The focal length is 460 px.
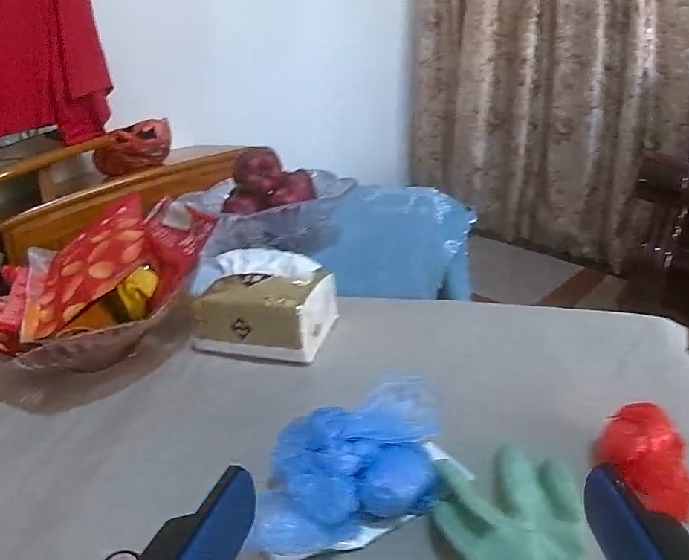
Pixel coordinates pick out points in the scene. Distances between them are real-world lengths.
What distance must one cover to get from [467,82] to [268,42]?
0.96m

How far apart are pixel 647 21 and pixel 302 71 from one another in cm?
150.1

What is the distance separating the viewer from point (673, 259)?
96.2 cm

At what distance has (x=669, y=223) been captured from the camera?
992 millimetres

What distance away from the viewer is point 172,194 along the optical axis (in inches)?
49.60

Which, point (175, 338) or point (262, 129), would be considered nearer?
point (175, 338)

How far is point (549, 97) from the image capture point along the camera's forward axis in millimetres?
1808

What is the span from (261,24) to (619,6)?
4.910 ft

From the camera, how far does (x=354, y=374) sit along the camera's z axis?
372 mm

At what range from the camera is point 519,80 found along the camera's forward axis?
186.6cm

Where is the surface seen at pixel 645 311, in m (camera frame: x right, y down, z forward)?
(0.804, 0.066, 1.034)

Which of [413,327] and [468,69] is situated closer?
[413,327]

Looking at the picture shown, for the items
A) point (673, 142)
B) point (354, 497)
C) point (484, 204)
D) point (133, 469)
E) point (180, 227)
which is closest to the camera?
point (354, 497)

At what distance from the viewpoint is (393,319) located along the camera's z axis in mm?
450

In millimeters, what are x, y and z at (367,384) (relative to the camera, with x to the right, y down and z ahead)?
(18, 83, 356)

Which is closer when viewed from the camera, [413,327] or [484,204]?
[413,327]

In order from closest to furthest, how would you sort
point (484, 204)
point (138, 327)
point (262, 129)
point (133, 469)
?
point (133, 469)
point (138, 327)
point (262, 129)
point (484, 204)

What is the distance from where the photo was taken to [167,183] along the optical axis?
1.24 m

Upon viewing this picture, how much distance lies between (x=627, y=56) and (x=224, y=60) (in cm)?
162.9

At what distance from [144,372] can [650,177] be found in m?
1.15

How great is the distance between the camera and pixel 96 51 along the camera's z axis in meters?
1.02

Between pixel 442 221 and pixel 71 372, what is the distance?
0.76 m

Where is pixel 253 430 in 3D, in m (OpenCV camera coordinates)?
(-0.069, 0.107, 0.316)
